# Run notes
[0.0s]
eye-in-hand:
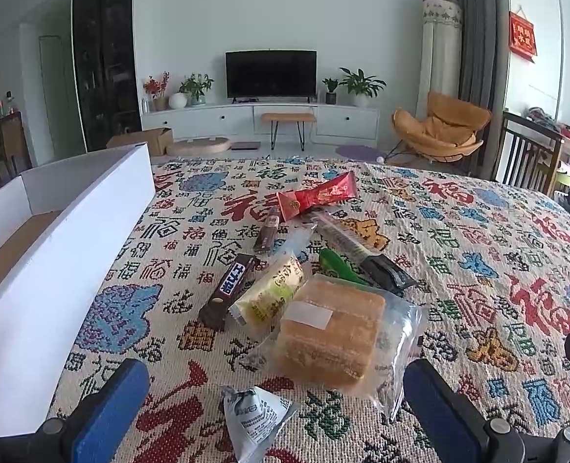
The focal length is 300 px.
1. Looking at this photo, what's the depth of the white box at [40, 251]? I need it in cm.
18.1 centimetres
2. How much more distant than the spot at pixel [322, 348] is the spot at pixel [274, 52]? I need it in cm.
229.8 centimetres
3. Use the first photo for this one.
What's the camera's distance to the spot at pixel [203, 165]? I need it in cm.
62.6 centimetres
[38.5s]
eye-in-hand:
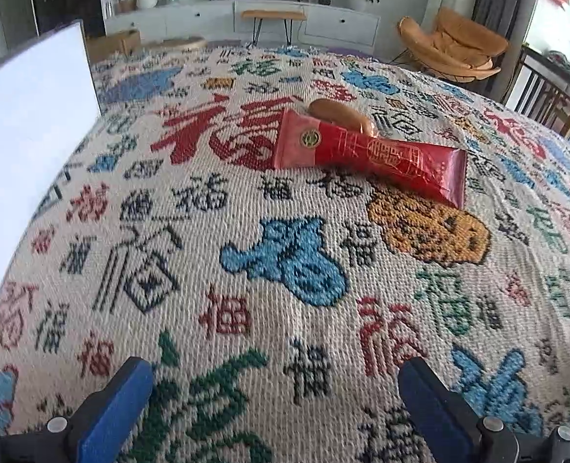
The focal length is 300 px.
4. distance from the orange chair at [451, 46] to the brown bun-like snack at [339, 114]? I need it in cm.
209.0 centimetres
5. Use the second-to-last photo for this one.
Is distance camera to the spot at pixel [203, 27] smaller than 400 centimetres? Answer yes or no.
yes
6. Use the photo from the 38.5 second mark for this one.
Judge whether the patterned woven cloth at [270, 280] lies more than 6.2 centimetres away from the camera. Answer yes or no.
yes
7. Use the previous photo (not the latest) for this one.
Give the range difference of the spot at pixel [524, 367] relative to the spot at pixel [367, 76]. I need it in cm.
-235.0 centimetres
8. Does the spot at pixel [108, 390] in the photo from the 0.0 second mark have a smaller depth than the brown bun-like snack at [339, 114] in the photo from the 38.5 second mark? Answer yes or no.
yes
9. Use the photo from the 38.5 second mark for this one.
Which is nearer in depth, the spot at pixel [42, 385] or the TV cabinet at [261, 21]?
the spot at pixel [42, 385]
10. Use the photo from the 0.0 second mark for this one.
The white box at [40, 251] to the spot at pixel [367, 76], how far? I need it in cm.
297.3 centimetres
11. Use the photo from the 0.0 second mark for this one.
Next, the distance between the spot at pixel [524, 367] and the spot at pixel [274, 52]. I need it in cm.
293.4 centimetres
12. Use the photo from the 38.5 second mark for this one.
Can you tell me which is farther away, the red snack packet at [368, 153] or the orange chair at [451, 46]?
the orange chair
